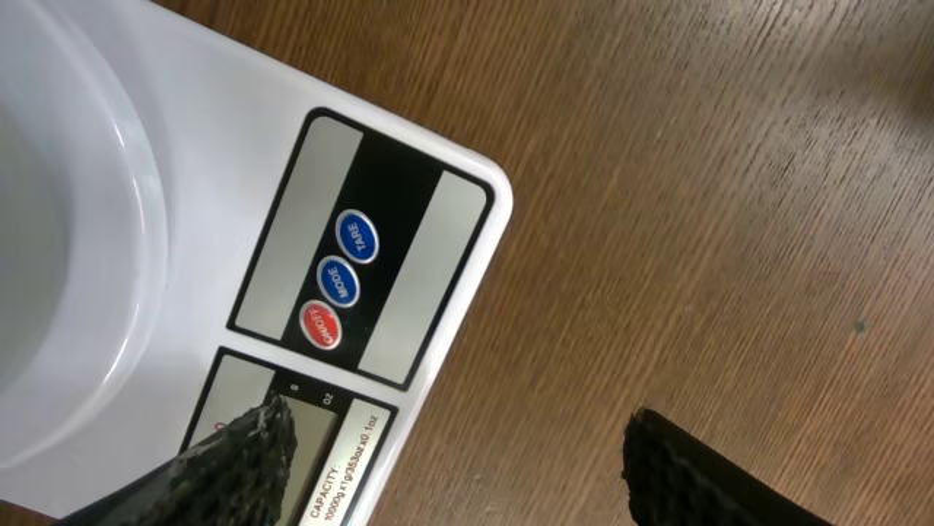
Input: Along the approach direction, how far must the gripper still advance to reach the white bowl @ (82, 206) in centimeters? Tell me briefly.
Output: Roughly 3.5 cm ahead of the tips.
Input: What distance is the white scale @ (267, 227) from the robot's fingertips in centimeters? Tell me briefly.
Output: Close to 7.8 cm.
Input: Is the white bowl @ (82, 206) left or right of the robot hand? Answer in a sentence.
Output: That's left.
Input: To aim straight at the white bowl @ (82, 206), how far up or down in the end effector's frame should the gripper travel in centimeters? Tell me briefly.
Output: Just 3.5 cm up.
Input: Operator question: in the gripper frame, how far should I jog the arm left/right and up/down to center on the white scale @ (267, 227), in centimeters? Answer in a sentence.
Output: Shift 5.5 cm left and 2.4 cm up.
